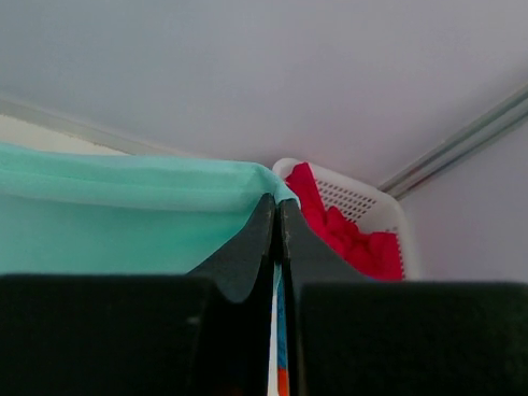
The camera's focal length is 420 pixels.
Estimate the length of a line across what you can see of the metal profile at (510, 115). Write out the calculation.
True size ≈ 3.9 cm
Endpoints: (502, 103), (517, 126)
Size in the image = √((517 − 502)² + (126 − 103)²) = 27 px
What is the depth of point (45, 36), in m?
0.49
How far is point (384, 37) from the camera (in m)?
0.49
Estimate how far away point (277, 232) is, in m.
0.11
